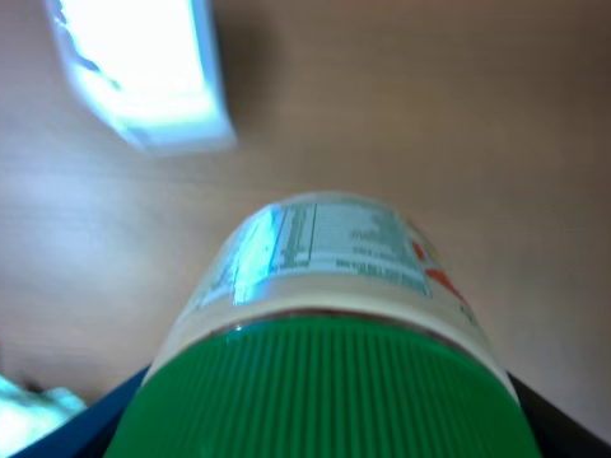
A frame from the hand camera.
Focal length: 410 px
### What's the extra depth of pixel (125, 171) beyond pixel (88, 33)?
6.7 centimeters

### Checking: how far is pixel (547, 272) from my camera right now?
33.0 centimeters

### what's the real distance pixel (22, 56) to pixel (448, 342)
43.5 centimeters

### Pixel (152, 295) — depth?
34.7 centimeters

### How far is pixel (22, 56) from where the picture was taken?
36.6 centimeters

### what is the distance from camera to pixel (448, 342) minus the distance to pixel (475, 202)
-27.0 centimeters

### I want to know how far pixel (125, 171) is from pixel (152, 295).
10.7 centimeters

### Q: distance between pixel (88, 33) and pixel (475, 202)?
31.5 centimeters

